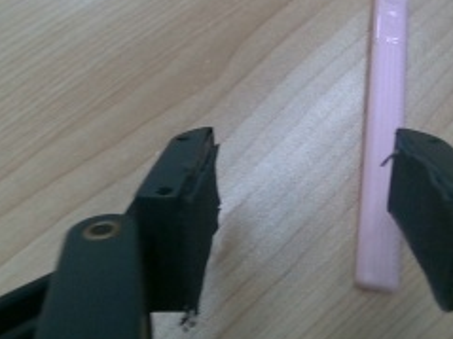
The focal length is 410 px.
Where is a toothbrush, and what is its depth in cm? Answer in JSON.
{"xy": [378, 235], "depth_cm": 12.9}
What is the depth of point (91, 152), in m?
0.139
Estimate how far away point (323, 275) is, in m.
0.125
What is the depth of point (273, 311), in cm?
12.2
